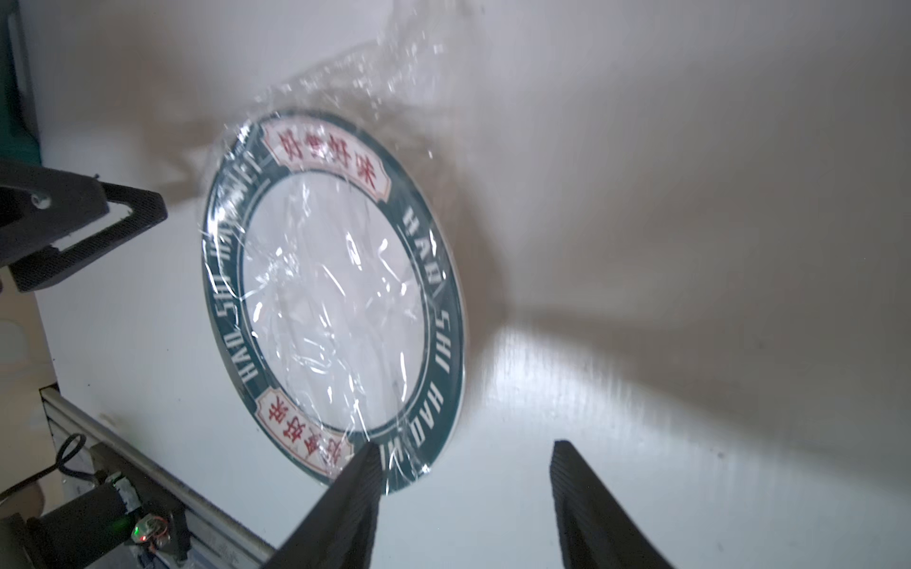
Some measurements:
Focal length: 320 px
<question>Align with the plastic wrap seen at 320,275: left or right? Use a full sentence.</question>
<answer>In the photo, the plastic wrap seen at 320,275 is found to the left of the gripper.</answer>
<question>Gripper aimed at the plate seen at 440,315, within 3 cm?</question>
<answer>Yep.</answer>
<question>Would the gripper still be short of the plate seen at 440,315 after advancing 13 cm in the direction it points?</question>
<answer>Nope.</answer>
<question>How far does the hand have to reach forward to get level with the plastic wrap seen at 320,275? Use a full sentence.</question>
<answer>Measured along the approach axis, the fingertips are short of the plastic wrap seen at 320,275 by 8.6 cm.</answer>
